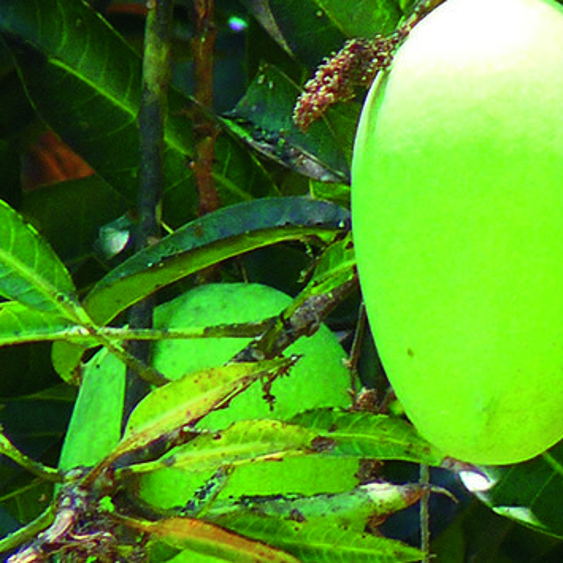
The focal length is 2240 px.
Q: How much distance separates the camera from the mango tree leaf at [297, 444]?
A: 0.608 metres.
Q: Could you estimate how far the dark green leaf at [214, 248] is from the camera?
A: 0.648 metres.
